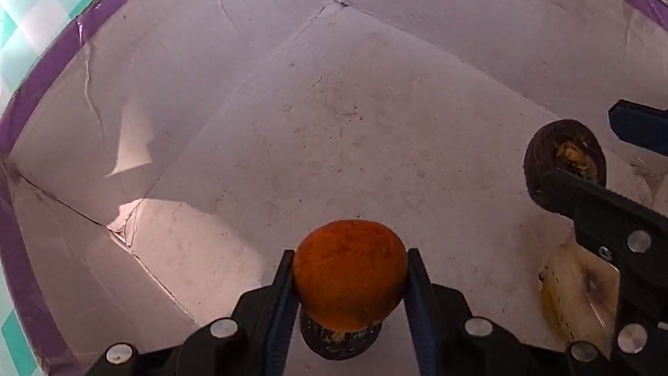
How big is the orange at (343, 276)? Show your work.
Physical size ≈ 3.3 cm
Edge pixels: (293, 276), (406, 276)
Apparent size = 406 − 293 = 113 px
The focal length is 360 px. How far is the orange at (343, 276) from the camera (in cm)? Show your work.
Depth = focal length × physical size ÷ apparent size = 360 × 3.3 ÷ 113 = 10.5 cm
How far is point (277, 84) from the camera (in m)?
0.234
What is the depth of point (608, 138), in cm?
19.7
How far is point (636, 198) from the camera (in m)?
0.188
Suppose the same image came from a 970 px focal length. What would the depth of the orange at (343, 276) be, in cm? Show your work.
Depth = focal length × physical size ÷ apparent size = 970 × 3.3 ÷ 113 = 28.3 cm
